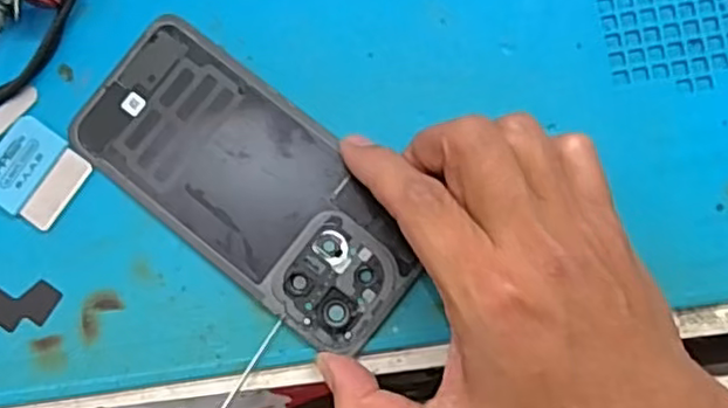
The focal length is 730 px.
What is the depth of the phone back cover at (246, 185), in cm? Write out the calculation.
Endpoints: (112, 69), (398, 305)
True size ≈ 16.0 cm
Apparent size = √((398 - 112)² + (305 - 69)²) = 371 px
Distance = focal length · true size / apparent size = 730 · 16.0 / 371 = 31.5 cm
